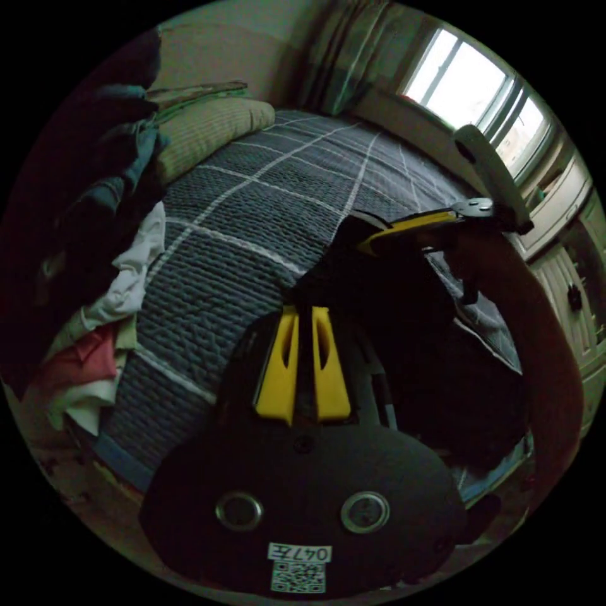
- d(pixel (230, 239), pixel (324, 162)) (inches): 22.9
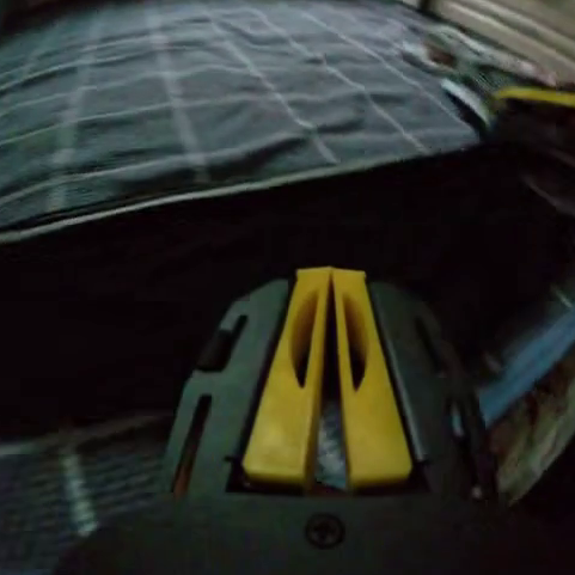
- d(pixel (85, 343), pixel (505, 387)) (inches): 24.1
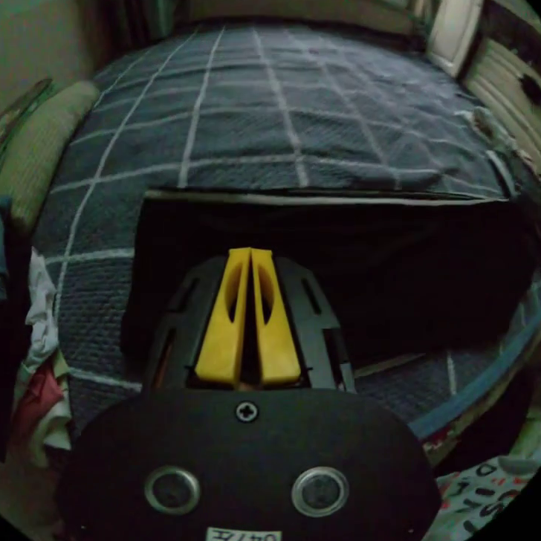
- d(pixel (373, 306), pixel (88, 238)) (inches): 26.1
